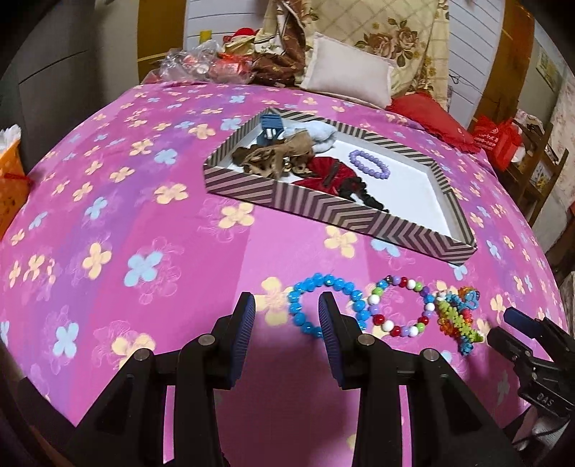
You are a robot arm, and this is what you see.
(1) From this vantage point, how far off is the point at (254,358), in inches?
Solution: Approximately 5 in.
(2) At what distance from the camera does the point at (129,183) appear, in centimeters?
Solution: Approximately 23 cm.
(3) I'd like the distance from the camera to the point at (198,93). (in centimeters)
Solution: Approximately 51 cm.
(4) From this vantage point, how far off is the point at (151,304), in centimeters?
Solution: Approximately 15 cm.
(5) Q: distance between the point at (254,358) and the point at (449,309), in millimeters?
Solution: Approximately 182 mm.
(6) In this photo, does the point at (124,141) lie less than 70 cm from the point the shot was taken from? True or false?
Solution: True.
